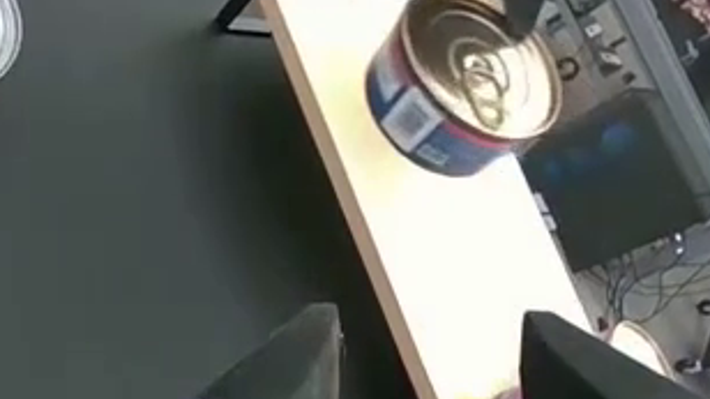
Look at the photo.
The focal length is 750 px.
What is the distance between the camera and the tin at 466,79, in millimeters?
About 338 mm.
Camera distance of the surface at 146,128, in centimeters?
About 36.5 cm.
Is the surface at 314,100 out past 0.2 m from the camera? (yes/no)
Yes.
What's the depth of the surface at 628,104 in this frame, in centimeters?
About 241.4 cm.
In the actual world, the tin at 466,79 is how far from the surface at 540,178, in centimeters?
About 234.0 cm.
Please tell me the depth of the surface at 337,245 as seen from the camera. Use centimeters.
About 43.1 cm.
